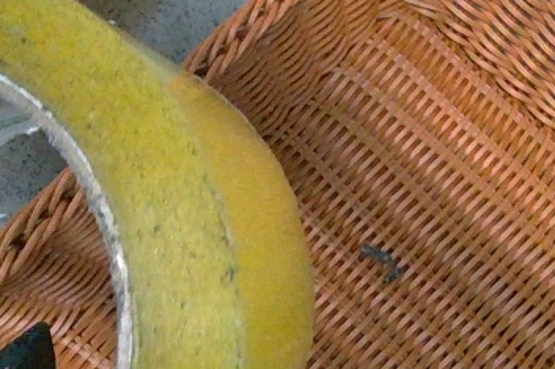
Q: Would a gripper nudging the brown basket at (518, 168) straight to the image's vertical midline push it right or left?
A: Left.
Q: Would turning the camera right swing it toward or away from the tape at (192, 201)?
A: Away from.
